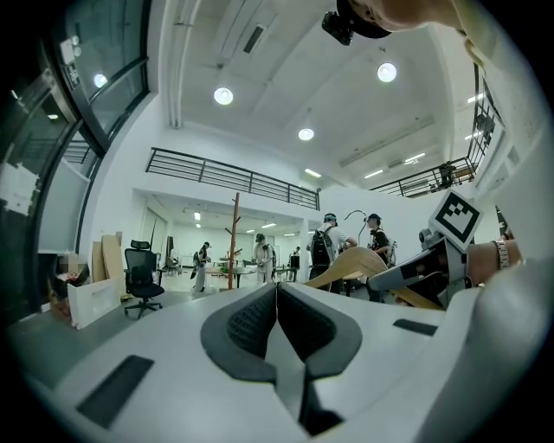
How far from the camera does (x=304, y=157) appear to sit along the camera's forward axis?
588.8 centimetres

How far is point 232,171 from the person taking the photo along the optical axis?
408.6 centimetres

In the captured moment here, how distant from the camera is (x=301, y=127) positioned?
4.675m

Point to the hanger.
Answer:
[351, 261]

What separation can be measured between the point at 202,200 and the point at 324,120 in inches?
206.04

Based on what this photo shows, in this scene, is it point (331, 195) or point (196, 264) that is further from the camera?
point (331, 195)

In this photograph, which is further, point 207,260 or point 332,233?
point 207,260

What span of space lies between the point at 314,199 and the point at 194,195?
16.136ft

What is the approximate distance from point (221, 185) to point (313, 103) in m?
4.275

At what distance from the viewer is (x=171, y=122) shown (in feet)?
10.188

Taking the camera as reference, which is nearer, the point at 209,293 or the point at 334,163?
the point at 209,293

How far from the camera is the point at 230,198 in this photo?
12.416 feet

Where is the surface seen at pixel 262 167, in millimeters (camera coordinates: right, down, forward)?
(-502, -1985, 4862)

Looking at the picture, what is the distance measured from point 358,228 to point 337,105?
445.9 cm

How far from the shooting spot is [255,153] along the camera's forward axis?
4.856 m

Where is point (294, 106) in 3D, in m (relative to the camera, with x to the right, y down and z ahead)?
(0.685, -4.032, 3.852)

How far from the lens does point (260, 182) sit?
4.625 metres

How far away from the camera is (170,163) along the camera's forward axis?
3.083m
